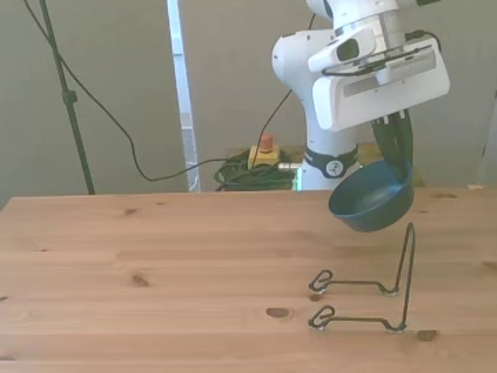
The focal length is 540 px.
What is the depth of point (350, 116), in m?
0.702
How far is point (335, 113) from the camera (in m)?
0.693
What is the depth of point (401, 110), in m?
0.736
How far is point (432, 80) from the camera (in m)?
0.739
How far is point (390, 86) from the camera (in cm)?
71.8
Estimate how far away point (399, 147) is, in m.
0.741
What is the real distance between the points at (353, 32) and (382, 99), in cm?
9.4
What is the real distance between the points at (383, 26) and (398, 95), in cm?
9.3
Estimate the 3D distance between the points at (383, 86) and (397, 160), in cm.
10.2
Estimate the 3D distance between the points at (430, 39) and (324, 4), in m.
0.153
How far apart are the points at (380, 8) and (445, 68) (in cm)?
13.7
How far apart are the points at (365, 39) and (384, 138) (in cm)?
13.4
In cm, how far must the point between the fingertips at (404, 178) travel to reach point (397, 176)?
1.0
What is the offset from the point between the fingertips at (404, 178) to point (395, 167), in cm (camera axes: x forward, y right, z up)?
-1.2, -1.5, 1.4
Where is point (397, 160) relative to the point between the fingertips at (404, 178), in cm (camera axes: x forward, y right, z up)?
-2.0, -1.5, 2.3
